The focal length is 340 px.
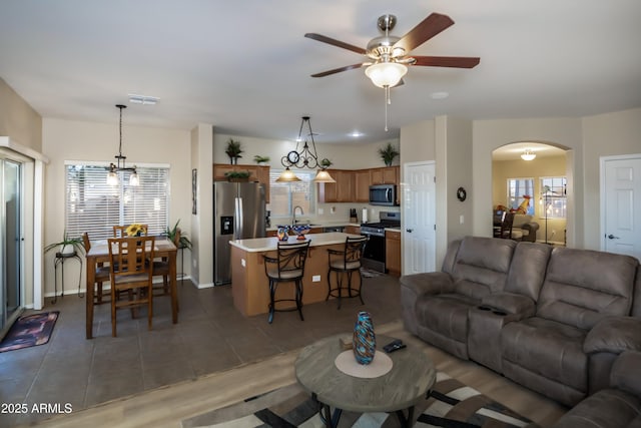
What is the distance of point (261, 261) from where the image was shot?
4395 mm

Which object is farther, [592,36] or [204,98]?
[204,98]

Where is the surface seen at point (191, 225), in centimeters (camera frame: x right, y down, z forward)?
(-234, 20, 614)

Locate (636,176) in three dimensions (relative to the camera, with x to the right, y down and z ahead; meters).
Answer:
(4.48, -0.52, 4.79)

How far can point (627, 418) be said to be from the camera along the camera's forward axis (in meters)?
1.62

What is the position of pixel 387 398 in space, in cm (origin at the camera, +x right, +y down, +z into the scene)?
(36, 99, 181)

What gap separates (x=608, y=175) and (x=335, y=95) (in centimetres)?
436

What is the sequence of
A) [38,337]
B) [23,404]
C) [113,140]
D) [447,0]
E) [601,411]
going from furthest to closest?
[113,140] → [38,337] → [23,404] → [447,0] → [601,411]

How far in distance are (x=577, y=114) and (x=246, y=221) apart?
18.0 ft

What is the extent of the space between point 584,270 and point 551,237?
8.57m

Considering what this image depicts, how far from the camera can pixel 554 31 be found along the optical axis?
252cm

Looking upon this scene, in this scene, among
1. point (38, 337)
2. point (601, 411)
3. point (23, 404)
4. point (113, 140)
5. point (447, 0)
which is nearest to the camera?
point (601, 411)

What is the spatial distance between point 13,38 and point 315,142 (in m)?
5.46

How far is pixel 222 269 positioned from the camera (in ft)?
19.1

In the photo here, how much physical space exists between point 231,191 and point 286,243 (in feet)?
6.83

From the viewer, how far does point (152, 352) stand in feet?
10.8

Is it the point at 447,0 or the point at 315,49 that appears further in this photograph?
the point at 315,49

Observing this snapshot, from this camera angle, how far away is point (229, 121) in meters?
5.38

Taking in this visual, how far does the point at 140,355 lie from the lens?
3.24 meters

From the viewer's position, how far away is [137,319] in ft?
13.8

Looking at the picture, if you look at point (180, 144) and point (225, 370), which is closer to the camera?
point (225, 370)

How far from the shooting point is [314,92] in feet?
12.9

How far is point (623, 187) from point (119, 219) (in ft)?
25.7
